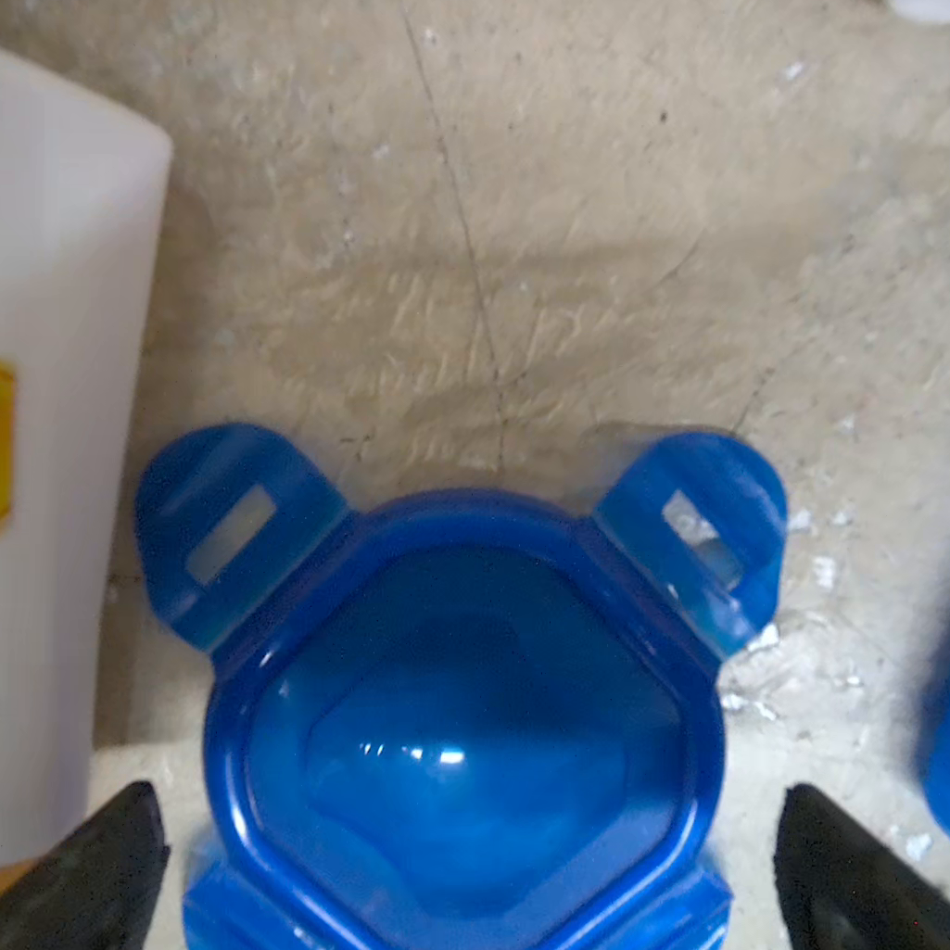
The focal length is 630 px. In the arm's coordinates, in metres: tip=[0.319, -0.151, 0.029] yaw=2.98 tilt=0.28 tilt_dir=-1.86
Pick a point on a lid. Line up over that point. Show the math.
Lid: pixel (462, 741)
Going straight down, the gripper lands at: (468, 774)
Offset right in the picture ≈ -0.001 m
Offset up in the picture ≈ 0.006 m
Picture right, in the arm's axes = (cos(yaw), sin(yaw)) = (cos(2.98), sin(2.98)) = (-0.987, 0.161)
Picture up, in the arm's axes = (-sin(yaw), cos(yaw)) = (-0.161, -0.987)
Move = offset right * picture right + offset up * picture up = -0.001 * (-0.987, 0.161) + 0.006 * (-0.161, -0.987) = (0.000, -0.006) m
New position = tip + move = (0.319, -0.151) + (0.000, -0.006) = (0.319, -0.157) m
Distance to move = sqrt(0.000^2 + (-0.006)^2) = 0.006 m
Lined up to begin with (within 0.02 m)? 0.006 < 0.02, so yes
